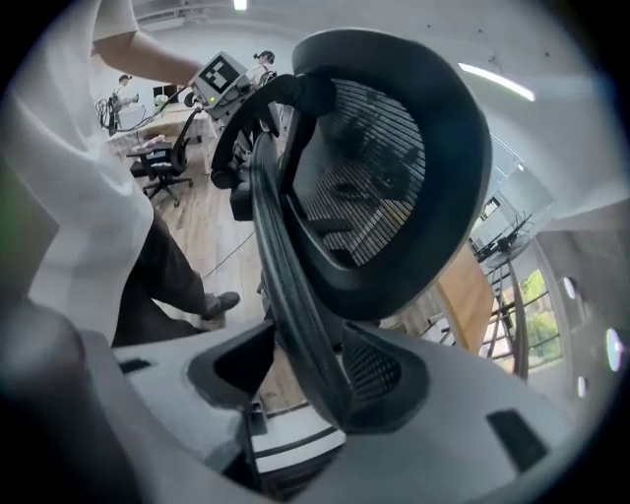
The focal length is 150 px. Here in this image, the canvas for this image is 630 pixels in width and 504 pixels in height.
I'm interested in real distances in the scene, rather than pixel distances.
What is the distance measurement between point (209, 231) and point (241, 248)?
14.47 inches

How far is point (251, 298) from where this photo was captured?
40.61 inches

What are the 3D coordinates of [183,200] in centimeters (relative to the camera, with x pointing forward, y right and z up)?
(132.3, -139.0, 57.2)

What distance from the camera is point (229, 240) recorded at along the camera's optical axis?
1.239 metres

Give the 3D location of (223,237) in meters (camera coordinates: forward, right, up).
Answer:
(1.235, -0.761, 0.124)

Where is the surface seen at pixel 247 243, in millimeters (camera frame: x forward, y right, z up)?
(1274, -543, 70)

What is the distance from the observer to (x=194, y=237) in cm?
114.2

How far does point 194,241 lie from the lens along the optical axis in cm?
112.4

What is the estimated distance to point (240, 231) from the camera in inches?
52.06

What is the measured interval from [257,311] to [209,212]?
1.118 meters

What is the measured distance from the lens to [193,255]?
105.7 cm

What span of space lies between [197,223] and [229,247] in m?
0.449

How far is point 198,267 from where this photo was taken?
1025 mm

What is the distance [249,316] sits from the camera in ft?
3.139

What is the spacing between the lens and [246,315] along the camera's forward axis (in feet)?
3.137
